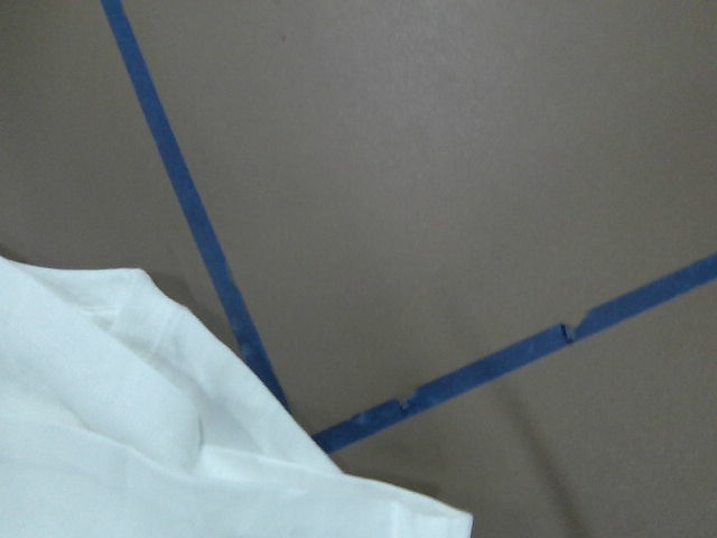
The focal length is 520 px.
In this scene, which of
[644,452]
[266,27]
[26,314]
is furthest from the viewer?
[266,27]

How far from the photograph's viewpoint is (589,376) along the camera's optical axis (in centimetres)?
21.1

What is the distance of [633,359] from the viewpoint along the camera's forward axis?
0.689 ft

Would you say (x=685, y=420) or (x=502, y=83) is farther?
(x=502, y=83)

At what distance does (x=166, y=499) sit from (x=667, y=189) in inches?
9.61

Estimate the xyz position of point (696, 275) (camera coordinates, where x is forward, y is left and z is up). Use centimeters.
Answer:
(21.4, -13.9, -0.3)

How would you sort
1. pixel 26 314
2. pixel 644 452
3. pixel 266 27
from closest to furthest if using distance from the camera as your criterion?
pixel 644 452
pixel 26 314
pixel 266 27

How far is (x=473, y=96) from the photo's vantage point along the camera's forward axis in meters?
0.24

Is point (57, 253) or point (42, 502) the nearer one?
point (42, 502)

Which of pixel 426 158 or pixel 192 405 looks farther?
pixel 426 158

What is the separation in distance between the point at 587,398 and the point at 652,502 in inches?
1.76

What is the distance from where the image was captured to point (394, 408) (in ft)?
0.71

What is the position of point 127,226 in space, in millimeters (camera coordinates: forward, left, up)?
(245, 110, 19)

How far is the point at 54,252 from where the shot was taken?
0.809 feet

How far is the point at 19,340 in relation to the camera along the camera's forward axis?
0.23m

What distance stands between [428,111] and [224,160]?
0.325 ft

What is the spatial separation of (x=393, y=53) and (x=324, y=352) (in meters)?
0.15

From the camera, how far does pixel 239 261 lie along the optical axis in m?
0.24

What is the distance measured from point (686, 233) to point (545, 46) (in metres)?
0.10

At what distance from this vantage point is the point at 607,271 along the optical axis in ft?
0.72

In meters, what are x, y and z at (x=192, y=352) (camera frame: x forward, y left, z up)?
(0.222, 0.072, -0.037)

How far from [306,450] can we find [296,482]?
0.01 metres

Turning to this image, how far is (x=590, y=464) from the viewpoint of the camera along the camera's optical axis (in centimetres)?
20.4
